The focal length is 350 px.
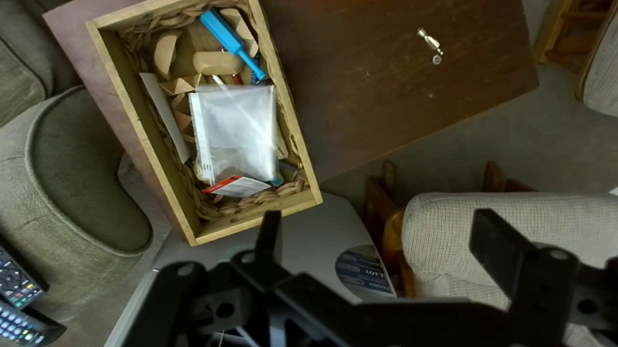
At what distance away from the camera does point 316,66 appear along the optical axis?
543mm

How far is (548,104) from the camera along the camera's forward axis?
46.04 inches

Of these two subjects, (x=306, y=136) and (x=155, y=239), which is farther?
(x=155, y=239)

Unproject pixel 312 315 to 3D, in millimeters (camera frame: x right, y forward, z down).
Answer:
(0, 82, 32)

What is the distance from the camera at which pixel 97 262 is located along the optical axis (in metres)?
0.483

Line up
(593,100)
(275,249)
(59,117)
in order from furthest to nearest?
(593,100) → (59,117) → (275,249)

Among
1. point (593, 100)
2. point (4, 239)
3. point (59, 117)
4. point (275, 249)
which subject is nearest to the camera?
point (275, 249)

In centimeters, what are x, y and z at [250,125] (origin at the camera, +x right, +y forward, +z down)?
(-8.7, 51.5, -7.4)

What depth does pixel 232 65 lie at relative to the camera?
498 millimetres

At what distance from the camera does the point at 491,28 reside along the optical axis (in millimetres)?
550

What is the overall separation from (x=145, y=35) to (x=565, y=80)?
1.248 meters

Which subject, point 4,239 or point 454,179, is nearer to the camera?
point 4,239

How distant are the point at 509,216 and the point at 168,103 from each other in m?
0.695

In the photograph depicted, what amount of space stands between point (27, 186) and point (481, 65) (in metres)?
0.673

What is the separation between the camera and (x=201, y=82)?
1.665 feet

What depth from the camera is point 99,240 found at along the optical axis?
1.568 ft

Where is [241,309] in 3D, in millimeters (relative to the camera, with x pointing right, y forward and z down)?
(-23, 115, 43)

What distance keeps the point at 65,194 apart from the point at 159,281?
474 millimetres

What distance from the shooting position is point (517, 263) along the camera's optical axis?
4.95 inches

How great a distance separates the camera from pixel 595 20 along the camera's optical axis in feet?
3.126

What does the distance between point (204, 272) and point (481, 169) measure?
1280mm

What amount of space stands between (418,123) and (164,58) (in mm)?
397

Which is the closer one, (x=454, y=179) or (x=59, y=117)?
(x=59, y=117)
